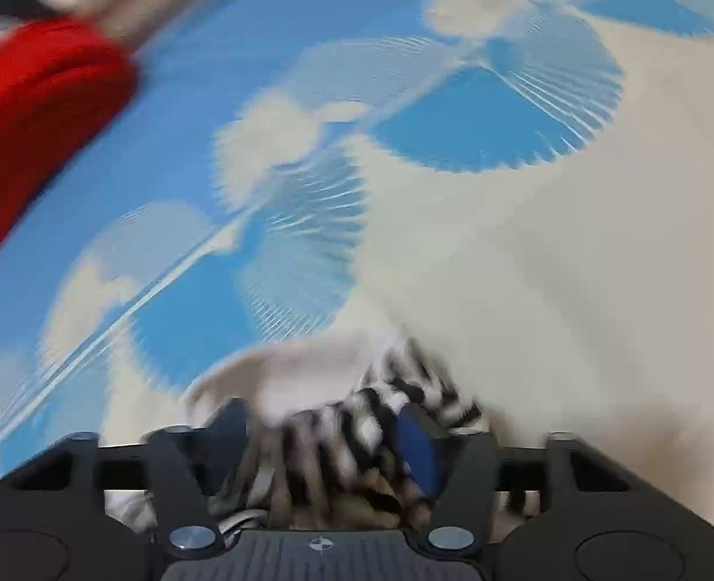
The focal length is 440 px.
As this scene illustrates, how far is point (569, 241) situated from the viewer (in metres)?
0.271

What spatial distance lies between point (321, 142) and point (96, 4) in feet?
3.044

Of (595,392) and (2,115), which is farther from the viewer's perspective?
(2,115)

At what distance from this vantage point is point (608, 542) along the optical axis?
0.050 meters

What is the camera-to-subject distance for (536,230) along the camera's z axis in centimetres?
28.4

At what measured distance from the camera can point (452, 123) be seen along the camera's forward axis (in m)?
0.355

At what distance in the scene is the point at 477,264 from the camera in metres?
0.288

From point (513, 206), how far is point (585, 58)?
202mm

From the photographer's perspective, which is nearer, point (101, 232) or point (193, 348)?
point (193, 348)

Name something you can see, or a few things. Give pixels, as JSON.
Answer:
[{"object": "fuzzy black-and-white striped small garment", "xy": [357, 431]}]

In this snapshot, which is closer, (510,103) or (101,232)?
(510,103)

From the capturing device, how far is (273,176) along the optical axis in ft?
1.327

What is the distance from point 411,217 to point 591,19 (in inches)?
12.94

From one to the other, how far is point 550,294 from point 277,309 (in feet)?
0.649

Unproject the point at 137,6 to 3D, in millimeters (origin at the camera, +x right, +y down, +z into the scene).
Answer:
(-539, -734, 838)

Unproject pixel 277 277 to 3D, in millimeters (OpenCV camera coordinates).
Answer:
(-63, -11, 346)

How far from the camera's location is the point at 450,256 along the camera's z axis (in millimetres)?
298

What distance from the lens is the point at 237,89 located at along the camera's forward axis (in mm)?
516
